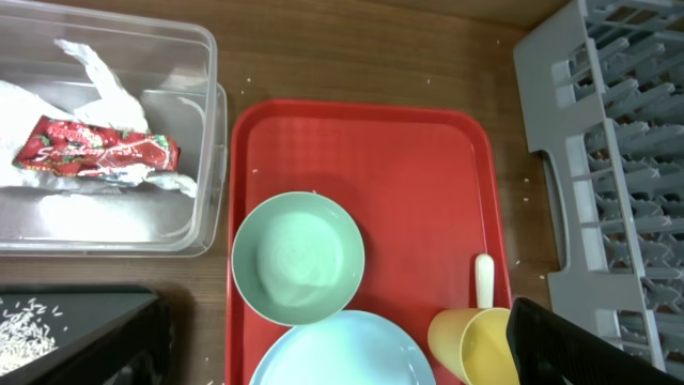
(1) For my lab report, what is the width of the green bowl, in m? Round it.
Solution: about 0.12m
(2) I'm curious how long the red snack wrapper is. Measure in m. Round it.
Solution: about 0.13m
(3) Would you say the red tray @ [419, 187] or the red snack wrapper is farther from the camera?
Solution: the red tray
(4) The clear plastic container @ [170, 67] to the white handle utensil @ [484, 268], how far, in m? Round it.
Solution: about 0.39m
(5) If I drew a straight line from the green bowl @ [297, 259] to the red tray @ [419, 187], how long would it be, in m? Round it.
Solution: about 0.16m
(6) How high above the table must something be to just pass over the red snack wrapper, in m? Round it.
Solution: about 0.04m
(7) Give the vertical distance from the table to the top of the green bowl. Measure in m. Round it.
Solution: about 0.04m
